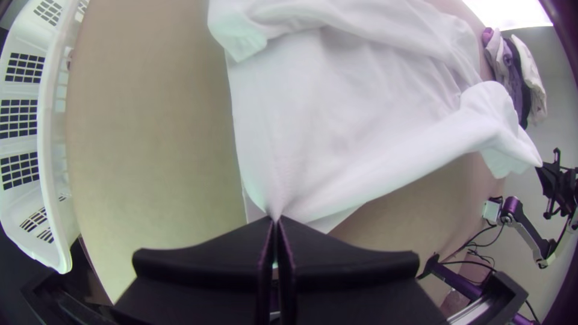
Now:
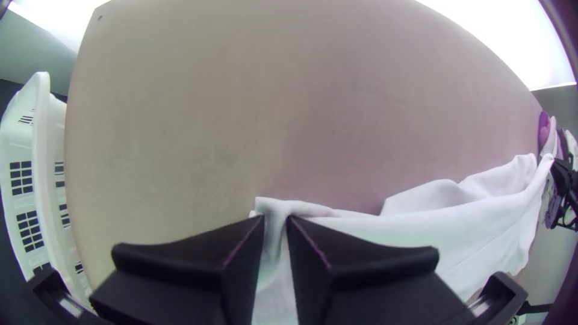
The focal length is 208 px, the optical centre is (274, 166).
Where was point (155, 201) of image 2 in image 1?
out of view
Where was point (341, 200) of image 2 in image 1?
out of view
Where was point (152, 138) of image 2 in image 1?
out of view
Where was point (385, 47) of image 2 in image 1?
out of view
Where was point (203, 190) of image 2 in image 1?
out of view
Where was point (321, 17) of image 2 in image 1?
out of view
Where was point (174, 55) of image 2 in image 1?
out of view
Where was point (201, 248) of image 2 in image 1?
on the gripper
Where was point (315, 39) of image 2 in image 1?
out of view
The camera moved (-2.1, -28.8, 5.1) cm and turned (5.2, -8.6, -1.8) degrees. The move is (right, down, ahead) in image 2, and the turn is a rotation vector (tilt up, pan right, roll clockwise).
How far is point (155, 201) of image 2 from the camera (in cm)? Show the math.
In image 1: out of view, so can't triangulate
Depth ≈ 14.0 cm
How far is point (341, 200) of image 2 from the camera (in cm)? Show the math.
In image 1: out of view, so can't triangulate
Depth ≈ 14.7 cm
